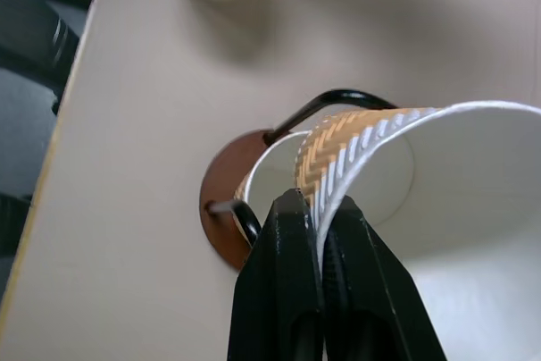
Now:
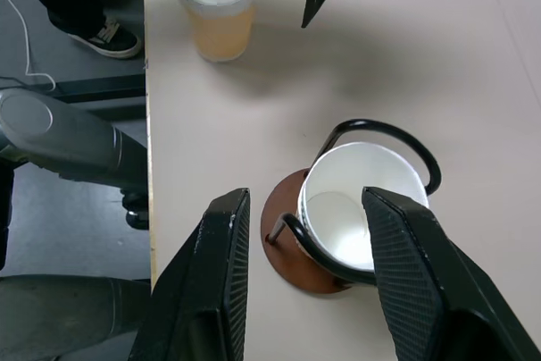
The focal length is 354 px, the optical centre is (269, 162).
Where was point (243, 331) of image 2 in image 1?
on the gripper
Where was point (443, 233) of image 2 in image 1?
on the gripper
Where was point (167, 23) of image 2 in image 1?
out of view
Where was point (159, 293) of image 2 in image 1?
on the gripper
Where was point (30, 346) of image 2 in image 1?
out of view
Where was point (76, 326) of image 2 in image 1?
out of view
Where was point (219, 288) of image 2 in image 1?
on the gripper
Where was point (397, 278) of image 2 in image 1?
on the gripper
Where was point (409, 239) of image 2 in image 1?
on the gripper
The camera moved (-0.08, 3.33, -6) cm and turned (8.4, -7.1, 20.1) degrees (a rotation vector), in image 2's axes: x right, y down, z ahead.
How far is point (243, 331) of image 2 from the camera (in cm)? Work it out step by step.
Same point in image 1: it moves with the camera, so can't triangulate
Depth ≈ 7.6 cm
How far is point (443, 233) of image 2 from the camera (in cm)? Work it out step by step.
Same point in image 1: it moves with the camera, so can't triangulate
Depth ≈ 7.3 cm
